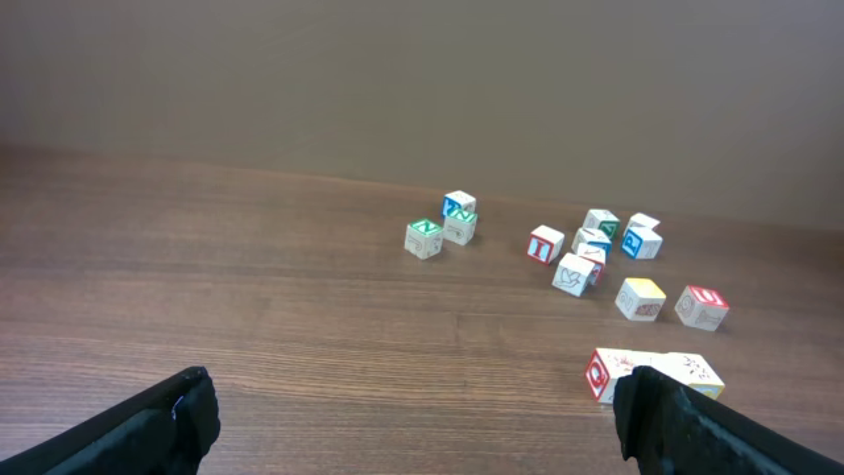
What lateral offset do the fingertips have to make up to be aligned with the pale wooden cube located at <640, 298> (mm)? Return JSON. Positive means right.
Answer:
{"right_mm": 206}
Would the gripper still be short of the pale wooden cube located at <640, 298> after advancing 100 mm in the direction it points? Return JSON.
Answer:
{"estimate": true}
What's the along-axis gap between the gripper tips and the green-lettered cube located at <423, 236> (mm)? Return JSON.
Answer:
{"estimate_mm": 332}
